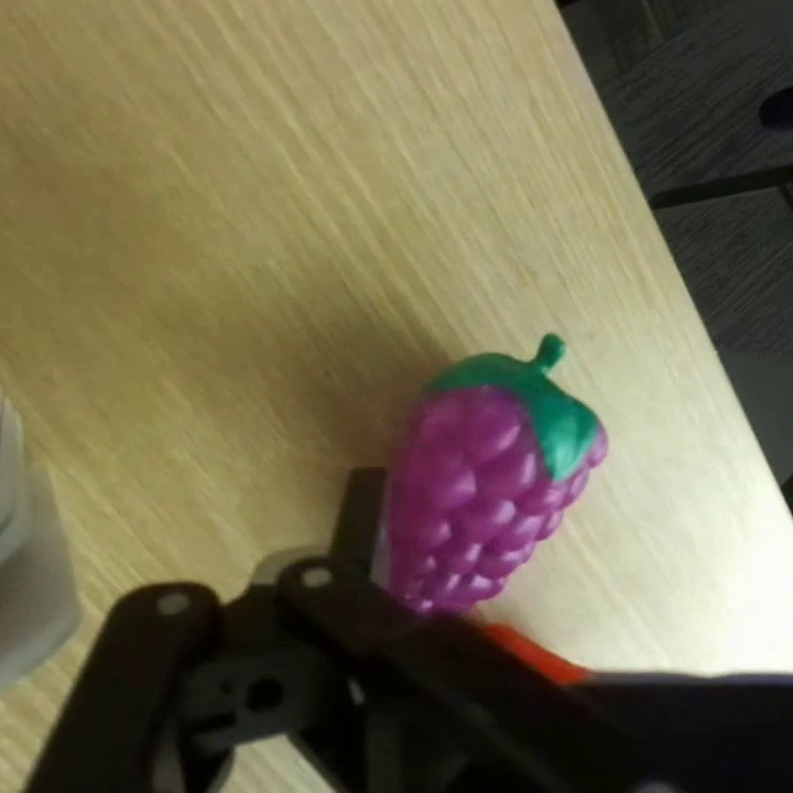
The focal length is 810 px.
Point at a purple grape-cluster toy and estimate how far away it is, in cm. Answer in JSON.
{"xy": [503, 449], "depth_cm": 18.5}
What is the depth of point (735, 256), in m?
1.319
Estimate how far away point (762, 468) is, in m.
0.290
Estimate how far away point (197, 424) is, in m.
0.193
